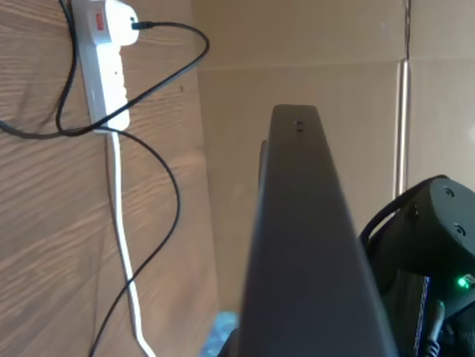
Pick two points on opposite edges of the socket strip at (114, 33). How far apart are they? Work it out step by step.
True size: about 6.8 cm
Opposite edges: (78, 40), (137, 30)
Size in pixels = sqrt((137 - 78)^2 + (40 - 30)^2) = 60 px
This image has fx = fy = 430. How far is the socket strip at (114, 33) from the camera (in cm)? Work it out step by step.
Distance from the camera = focal length * true size / size in pixels = 430 * 6.8 / 60 = 48.7 cm
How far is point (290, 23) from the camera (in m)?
0.90
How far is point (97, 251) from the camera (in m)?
0.54
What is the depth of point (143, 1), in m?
0.68
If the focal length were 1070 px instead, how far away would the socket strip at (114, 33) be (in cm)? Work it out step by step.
Distance from the camera = focal length * true size / size in pixels = 1070 * 6.8 / 60 = 121.3 cm
